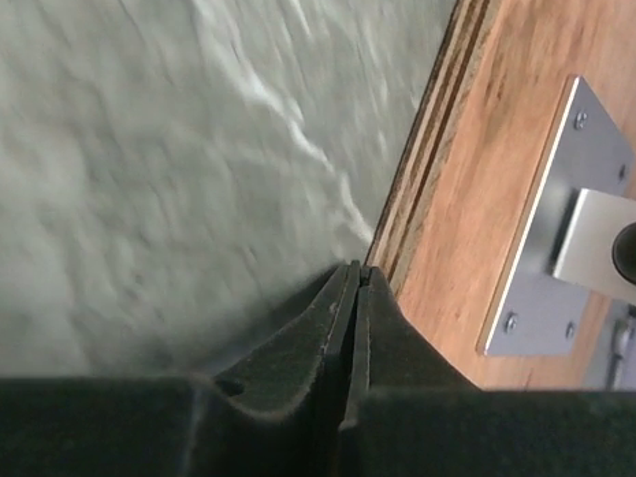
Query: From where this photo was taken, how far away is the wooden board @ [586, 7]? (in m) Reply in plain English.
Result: The camera is 0.197 meters from the wooden board @ [586, 7].
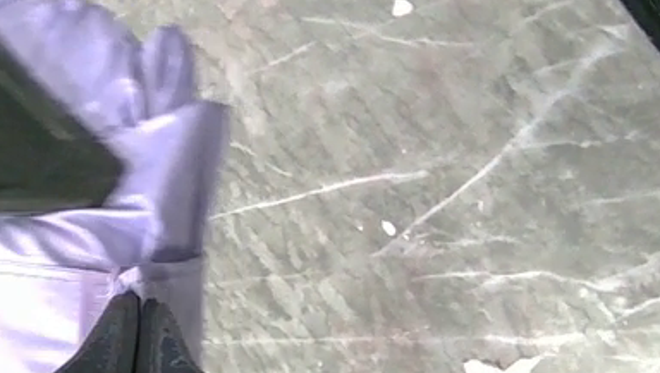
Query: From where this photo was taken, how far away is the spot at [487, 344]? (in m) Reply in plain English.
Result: The camera is 0.352 meters from the spot at [487, 344].
